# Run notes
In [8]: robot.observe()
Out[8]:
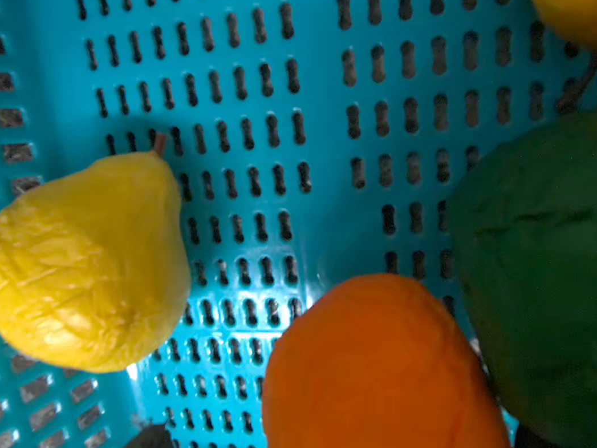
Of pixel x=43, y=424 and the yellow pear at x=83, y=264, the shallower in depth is the yellow pear at x=83, y=264.
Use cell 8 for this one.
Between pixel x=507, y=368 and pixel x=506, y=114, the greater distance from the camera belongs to pixel x=506, y=114.
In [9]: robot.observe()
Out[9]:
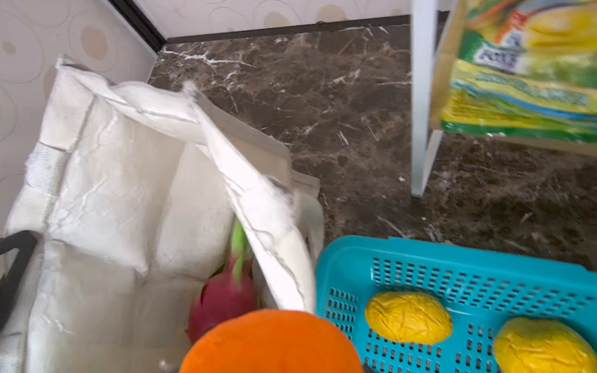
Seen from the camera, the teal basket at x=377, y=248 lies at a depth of 28.7 centimeters.
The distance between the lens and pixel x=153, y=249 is 35.7 centimeters.
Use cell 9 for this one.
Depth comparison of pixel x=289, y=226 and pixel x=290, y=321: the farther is pixel x=289, y=226.
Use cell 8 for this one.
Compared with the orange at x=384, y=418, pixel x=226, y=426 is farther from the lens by 8.7 centimeters.
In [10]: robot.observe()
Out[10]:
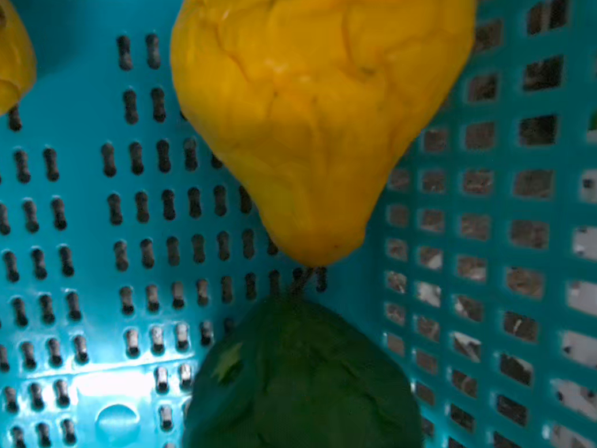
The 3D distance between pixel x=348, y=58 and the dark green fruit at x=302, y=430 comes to 7.6 centimeters.
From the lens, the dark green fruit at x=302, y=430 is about 8.9 centimeters away.
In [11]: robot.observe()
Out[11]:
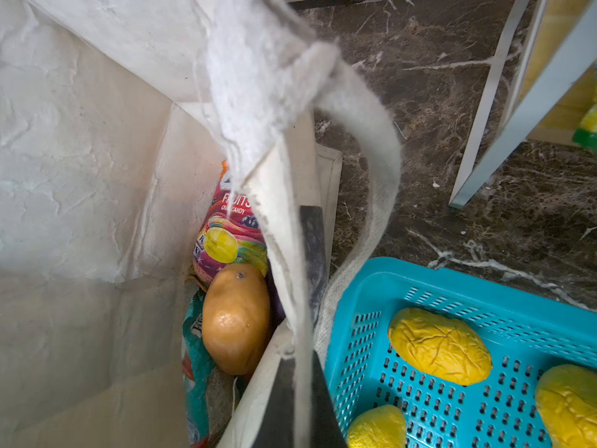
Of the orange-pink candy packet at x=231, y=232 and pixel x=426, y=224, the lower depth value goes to the orange-pink candy packet at x=231, y=232.
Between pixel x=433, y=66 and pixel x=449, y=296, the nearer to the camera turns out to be pixel x=449, y=296.
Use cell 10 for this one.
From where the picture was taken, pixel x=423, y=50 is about 8.1 centimeters away.
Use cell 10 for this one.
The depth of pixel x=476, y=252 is 11.0 centimeters.
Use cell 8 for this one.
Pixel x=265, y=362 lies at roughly 15.0 centimeters from the camera.
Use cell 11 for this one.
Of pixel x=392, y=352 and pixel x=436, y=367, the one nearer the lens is pixel x=436, y=367.
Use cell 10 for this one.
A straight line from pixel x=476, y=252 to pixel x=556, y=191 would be 2.3 centimeters long.
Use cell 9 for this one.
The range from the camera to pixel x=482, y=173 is 38.8 centimeters.
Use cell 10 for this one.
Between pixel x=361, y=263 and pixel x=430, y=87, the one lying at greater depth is pixel x=361, y=263.
